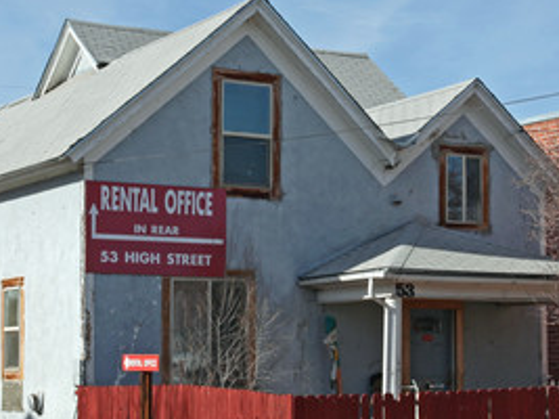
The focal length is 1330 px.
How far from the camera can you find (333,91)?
818 inches

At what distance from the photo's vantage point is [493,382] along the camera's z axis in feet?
72.7

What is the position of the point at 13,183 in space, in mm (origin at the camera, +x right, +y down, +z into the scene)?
(-4146, -408, 20657)

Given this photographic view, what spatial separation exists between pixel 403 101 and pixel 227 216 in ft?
17.2

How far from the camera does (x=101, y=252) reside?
18.8 meters

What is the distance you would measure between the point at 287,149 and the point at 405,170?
232cm

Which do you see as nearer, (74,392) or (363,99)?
(74,392)

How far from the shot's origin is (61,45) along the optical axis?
82.2ft

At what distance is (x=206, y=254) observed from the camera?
19.6 m

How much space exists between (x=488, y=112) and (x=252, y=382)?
6355 mm

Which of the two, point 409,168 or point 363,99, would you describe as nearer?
point 409,168

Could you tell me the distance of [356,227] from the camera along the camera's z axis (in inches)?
840

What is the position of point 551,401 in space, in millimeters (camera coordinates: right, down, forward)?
(3259, 2294, 15994)

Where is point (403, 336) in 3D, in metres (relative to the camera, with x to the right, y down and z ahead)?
(1.94, 1.99, 20.90)

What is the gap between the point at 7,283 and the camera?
68.6ft

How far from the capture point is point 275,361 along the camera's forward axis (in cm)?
2022

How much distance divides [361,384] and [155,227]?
4315mm

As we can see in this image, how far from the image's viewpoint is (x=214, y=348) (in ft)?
64.5

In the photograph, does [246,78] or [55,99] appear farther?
[55,99]

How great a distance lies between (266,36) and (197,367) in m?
5.16

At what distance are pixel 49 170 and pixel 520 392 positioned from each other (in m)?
7.77
